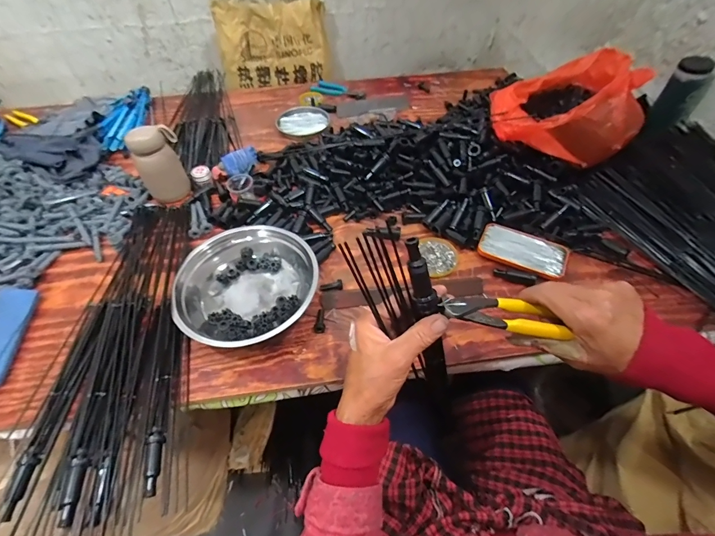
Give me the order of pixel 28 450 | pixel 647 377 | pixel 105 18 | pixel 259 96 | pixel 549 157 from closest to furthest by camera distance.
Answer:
pixel 647 377, pixel 28 450, pixel 549 157, pixel 259 96, pixel 105 18

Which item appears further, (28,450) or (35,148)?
(35,148)

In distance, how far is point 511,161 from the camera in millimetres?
717

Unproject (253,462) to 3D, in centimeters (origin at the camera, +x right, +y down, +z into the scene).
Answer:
(-30.0, 56.1, 101.8)

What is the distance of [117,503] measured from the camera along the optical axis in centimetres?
41.9

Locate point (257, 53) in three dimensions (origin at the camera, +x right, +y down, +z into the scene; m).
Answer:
(-0.413, -0.891, 1.460)

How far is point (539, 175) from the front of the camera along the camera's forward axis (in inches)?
27.69

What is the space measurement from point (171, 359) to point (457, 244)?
513mm

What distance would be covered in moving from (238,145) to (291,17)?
0.874 meters

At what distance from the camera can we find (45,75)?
1697 millimetres

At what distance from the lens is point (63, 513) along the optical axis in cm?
39.8

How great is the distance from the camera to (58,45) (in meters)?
1.597

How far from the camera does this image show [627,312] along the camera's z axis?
1.037ft

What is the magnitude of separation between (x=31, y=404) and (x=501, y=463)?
2.295 ft

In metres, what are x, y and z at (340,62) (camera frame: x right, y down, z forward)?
(-0.087, -1.039, 1.782)

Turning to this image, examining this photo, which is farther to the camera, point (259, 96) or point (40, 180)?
point (259, 96)

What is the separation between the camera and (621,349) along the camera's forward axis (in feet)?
1.010

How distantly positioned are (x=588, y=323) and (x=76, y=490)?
58.3 cm

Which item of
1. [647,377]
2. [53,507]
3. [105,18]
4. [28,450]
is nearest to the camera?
[647,377]

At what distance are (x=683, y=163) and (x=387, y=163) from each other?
0.577 m

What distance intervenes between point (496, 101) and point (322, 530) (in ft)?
2.624

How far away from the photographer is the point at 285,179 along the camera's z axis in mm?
768

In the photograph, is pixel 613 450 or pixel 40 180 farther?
pixel 613 450
